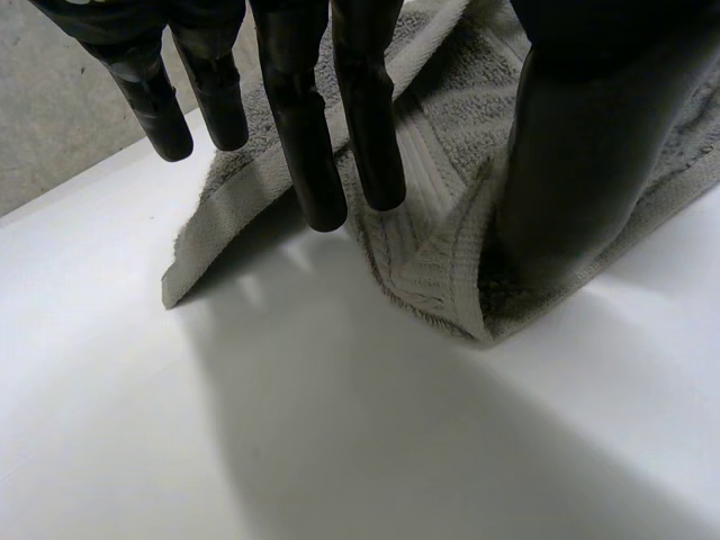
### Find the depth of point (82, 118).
Roughly 559 millimetres.

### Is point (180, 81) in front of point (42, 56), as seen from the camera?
no

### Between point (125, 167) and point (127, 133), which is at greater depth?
My answer is point (127, 133).

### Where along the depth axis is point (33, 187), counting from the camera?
Estimated at 557 millimetres.

